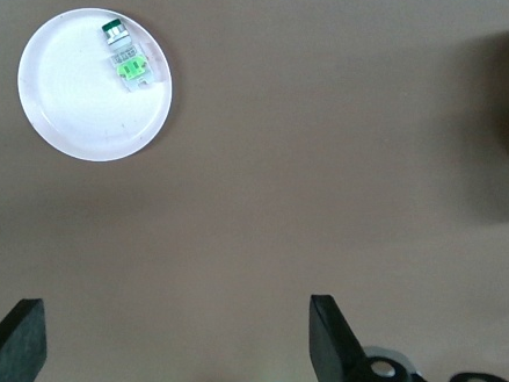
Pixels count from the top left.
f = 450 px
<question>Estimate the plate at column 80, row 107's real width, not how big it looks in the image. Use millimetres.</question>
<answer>185</answer>
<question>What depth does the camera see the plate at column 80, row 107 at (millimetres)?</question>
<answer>560</answer>
